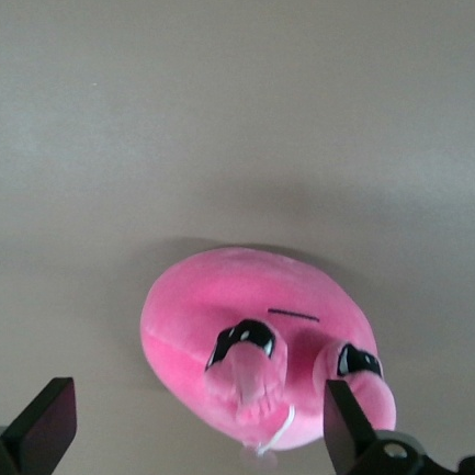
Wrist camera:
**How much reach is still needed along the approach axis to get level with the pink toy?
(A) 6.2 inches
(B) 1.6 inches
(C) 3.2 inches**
(C)

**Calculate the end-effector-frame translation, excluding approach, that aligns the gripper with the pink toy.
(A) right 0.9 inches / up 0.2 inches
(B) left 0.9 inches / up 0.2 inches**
(A)

